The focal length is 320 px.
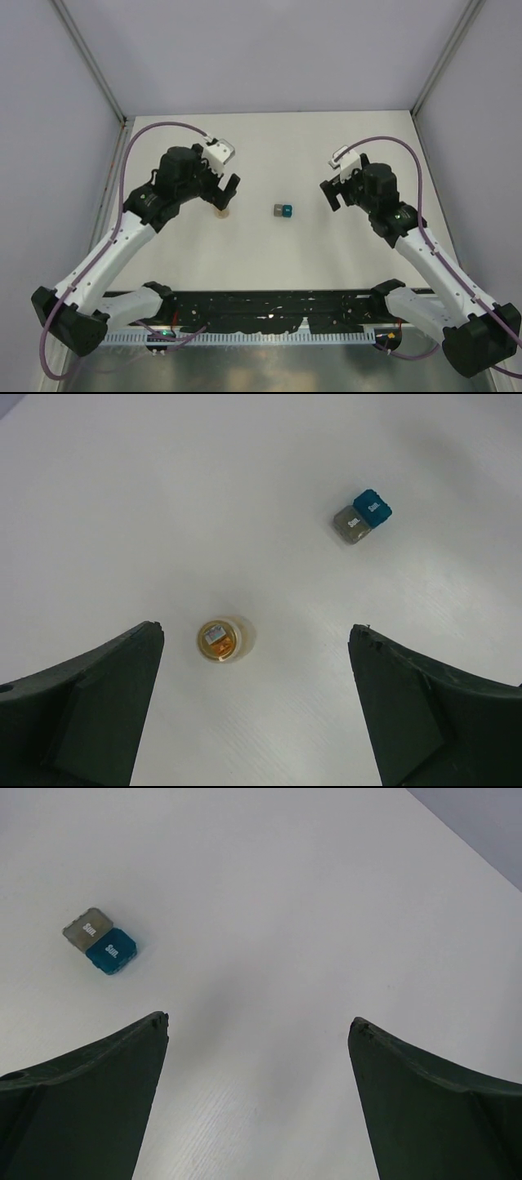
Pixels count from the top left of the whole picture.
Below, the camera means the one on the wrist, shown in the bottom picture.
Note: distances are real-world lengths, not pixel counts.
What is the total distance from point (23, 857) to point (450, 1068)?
391 millimetres

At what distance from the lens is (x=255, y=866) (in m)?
0.376

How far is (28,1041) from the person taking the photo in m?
0.283

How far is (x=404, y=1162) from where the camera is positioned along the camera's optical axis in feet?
0.290

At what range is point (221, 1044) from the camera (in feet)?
1.076

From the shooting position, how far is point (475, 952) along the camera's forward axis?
0.445 metres

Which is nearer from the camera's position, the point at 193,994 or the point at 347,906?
the point at 193,994

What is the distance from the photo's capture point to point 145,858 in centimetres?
34.2

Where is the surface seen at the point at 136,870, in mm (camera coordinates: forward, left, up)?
(338, 134, 121)

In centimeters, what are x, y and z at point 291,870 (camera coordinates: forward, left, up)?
(38.9, -3.6, 13.8)

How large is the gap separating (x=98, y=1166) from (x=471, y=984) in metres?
0.479

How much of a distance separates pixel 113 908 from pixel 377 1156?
319mm

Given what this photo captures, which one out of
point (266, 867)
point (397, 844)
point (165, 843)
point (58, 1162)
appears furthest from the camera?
point (397, 844)

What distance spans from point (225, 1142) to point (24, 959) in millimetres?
257

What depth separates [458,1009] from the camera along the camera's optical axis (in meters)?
0.418

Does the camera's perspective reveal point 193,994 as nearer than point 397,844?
Yes

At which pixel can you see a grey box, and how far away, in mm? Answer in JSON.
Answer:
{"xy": [87, 928], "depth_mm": 293}

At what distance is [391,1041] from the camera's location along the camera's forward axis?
0.107 m

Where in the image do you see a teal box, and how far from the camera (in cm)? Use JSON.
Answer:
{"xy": [111, 950], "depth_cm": 29.4}
